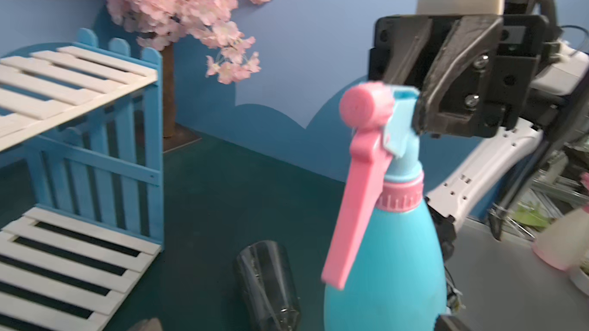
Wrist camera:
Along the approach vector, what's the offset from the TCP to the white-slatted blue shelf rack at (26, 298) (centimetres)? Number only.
16.8

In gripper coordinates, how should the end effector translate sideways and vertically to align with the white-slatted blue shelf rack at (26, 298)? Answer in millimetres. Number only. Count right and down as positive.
(-321, 208)

